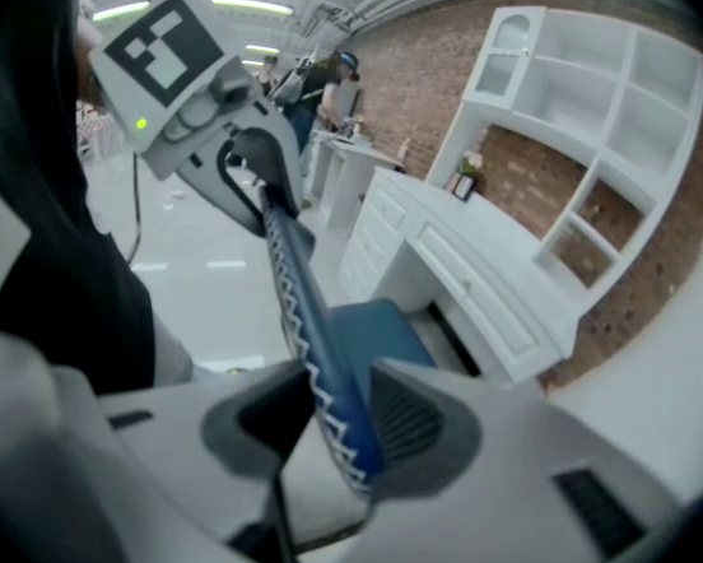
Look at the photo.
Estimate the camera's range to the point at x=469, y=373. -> roughly 1083 millimetres
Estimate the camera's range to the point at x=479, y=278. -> roughly 472 millimetres
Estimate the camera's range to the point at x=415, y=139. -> roughly 1297 millimetres
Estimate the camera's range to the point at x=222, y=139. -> roughly 100 millimetres
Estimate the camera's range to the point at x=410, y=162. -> roughly 1397 millimetres
